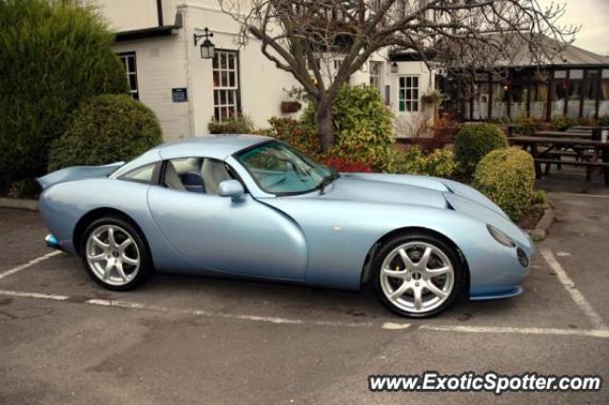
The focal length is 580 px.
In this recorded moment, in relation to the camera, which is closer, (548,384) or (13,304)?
(548,384)

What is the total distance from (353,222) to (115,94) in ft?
21.7

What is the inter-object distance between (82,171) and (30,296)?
141 cm

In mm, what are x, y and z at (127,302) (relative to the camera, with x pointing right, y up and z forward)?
(-1531, -866, 4996)

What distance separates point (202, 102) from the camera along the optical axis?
12.4 metres

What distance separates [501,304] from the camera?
15.5ft

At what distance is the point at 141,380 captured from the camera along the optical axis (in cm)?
361

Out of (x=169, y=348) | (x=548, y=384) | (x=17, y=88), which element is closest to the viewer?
(x=548, y=384)

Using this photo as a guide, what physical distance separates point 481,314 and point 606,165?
292 inches

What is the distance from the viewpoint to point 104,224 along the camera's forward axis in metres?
5.16

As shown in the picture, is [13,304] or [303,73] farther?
[303,73]

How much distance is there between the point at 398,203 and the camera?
15.0ft

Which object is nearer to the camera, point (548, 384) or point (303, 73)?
point (548, 384)

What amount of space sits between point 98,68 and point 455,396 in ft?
27.4

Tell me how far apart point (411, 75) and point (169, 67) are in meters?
11.8

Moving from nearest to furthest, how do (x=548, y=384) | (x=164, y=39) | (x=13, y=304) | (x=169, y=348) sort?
1. (x=548, y=384)
2. (x=169, y=348)
3. (x=13, y=304)
4. (x=164, y=39)

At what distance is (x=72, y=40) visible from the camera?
938 cm

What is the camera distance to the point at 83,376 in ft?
12.1

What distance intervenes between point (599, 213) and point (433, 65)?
139 inches

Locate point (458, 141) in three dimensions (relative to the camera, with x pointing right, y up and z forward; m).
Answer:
(2.83, 1.13, 10.66)

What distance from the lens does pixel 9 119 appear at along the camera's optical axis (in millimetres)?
9156

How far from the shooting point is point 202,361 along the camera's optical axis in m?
3.86

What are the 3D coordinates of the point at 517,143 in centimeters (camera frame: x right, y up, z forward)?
(437, 122, 1189)
